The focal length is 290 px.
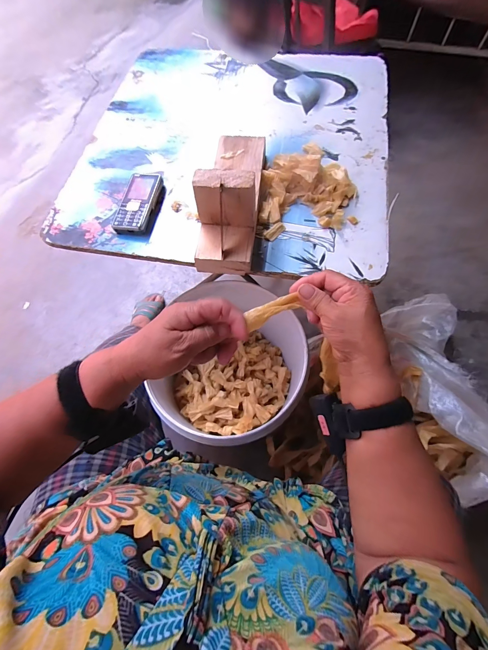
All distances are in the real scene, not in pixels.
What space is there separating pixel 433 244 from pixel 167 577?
130.5 centimetres

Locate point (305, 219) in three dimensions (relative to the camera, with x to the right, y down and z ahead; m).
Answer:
(0.103, -0.176, 0.479)

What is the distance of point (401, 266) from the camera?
3.693 feet

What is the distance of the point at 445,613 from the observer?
20.6 centimetres

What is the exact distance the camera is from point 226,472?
20.65 inches

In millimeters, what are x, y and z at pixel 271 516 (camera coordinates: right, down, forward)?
(33, 227, 340)

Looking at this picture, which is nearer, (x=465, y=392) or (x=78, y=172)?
(x=78, y=172)

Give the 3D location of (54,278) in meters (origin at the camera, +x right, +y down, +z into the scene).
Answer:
(-0.697, -0.171, 1.052)

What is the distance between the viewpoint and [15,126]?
150.9 centimetres

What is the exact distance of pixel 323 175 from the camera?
0.481m

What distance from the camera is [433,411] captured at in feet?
2.058

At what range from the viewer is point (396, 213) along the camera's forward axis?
1.243 m

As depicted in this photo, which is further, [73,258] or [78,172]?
[73,258]

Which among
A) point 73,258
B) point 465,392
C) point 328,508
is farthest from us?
point 73,258

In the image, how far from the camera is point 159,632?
6.40 inches

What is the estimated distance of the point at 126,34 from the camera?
5.763 ft

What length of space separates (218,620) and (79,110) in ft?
6.761

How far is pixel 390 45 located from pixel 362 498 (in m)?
1.742

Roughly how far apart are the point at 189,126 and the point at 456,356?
93.9cm

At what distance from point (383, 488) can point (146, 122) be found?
2.433 feet

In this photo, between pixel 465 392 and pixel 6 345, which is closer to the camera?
pixel 465 392

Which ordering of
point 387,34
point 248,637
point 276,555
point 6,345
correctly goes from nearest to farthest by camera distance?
point 248,637 < point 276,555 < point 6,345 < point 387,34

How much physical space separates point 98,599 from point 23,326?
3.400ft
